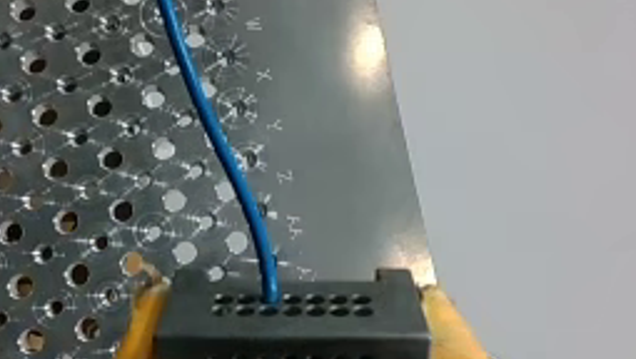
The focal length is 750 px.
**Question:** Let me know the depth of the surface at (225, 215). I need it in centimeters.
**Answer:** 28.0 cm.

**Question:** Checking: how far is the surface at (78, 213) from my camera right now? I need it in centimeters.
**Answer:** 27.2 cm.

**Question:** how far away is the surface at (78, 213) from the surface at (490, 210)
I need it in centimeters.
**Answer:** 15.9 cm.

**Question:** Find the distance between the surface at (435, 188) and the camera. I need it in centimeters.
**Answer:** 29.9 cm.

